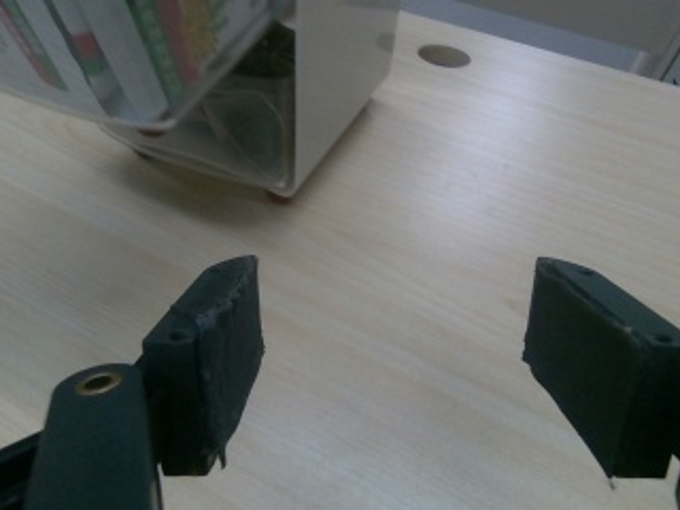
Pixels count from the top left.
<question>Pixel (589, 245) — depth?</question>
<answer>0.259 m or so.</answer>
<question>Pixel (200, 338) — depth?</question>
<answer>0.070 m or so.</answer>
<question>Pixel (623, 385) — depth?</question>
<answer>0.070 m or so.</answer>
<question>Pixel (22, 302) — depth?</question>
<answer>0.207 m or so.</answer>
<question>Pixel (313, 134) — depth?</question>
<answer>0.235 m or so.</answer>
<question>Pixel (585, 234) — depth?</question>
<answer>0.265 m or so.</answer>
